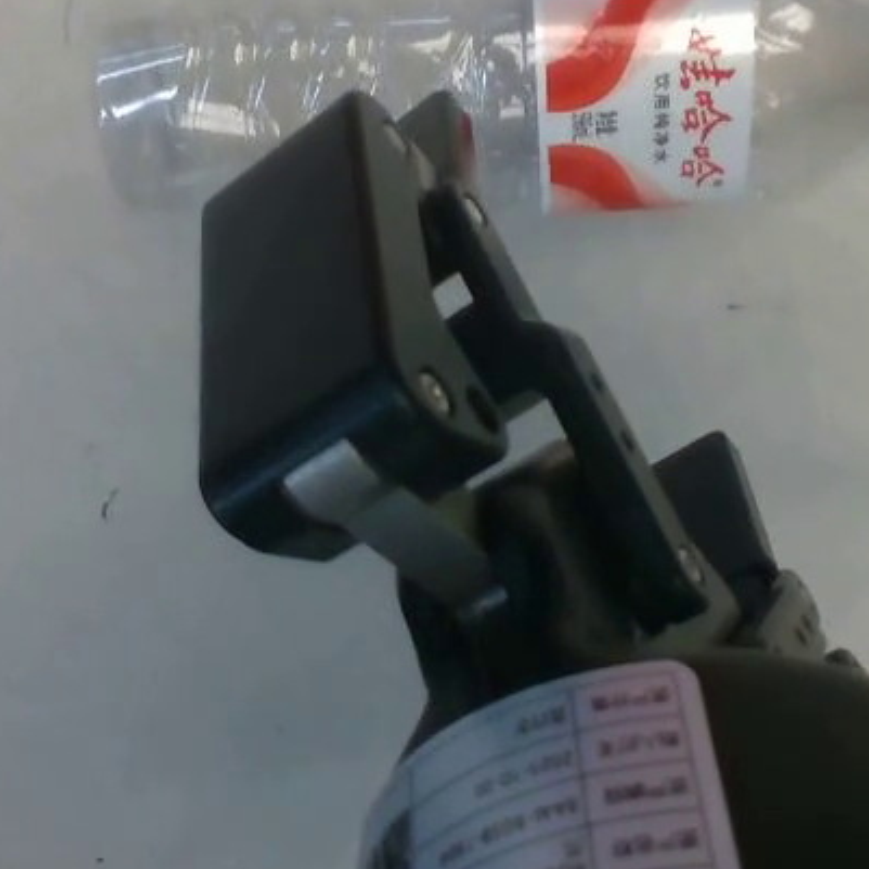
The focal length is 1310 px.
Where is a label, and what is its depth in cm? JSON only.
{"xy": [644, 20], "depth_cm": 29.4}
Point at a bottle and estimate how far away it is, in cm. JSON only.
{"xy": [633, 74], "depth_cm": 29.8}
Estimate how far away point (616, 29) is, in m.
0.295
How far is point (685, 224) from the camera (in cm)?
38.6
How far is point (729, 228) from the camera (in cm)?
38.6
